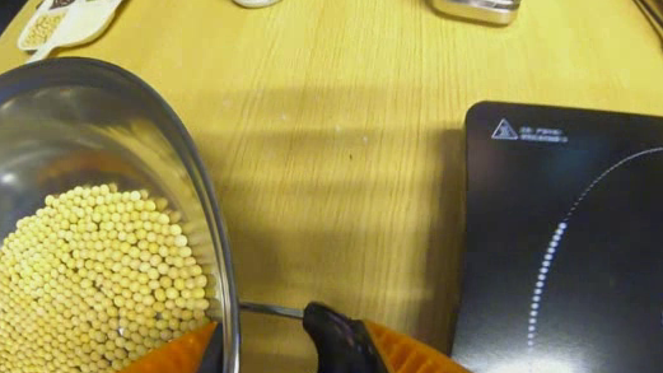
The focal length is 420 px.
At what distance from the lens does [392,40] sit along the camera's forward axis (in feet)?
1.020

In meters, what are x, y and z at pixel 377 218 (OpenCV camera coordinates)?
(0.028, 0.022, 0.249)

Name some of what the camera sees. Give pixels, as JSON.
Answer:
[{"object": "induction cooktop", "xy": [640, 267]}]

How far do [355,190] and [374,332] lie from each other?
13.8cm

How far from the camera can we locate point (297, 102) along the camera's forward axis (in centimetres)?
29.8

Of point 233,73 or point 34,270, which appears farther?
point 233,73

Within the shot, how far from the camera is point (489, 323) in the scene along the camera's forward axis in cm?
16.3

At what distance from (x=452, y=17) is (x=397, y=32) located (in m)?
0.053

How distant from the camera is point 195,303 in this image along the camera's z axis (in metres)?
0.179

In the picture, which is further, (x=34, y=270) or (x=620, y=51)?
(x=620, y=51)

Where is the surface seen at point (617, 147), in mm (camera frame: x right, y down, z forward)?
(162, -20, 188)

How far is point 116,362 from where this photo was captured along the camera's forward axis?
6.67 inches

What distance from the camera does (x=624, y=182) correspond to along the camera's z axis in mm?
179

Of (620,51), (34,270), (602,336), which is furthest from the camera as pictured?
(620,51)

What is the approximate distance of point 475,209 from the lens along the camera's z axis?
0.621 feet

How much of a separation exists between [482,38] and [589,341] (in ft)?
0.861

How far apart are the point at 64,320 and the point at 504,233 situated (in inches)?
9.35

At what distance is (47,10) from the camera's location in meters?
0.396
